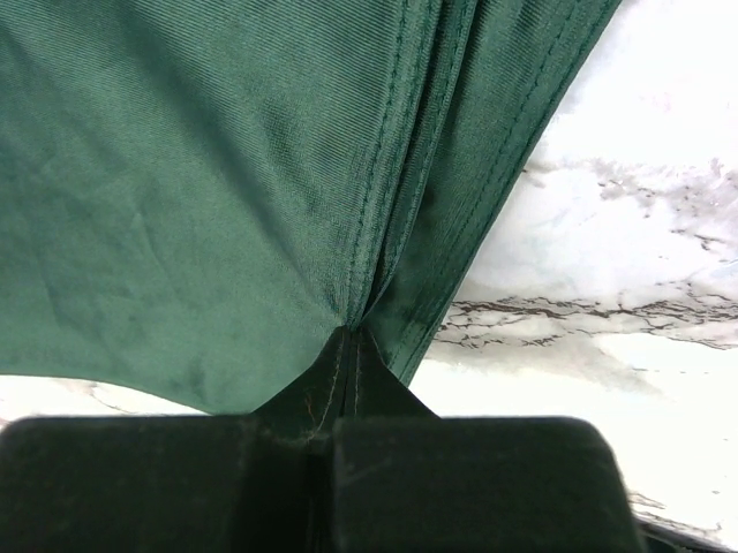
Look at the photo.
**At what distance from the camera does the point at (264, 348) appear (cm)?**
Approx. 18.8 centimetres

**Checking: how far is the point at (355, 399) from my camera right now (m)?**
Approx. 0.089 metres

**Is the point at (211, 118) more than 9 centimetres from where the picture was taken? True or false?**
True

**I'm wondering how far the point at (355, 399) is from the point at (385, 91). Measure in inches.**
Approx. 2.8 inches

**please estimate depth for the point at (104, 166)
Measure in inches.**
Approx. 5.7 inches

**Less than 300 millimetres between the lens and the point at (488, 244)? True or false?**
True

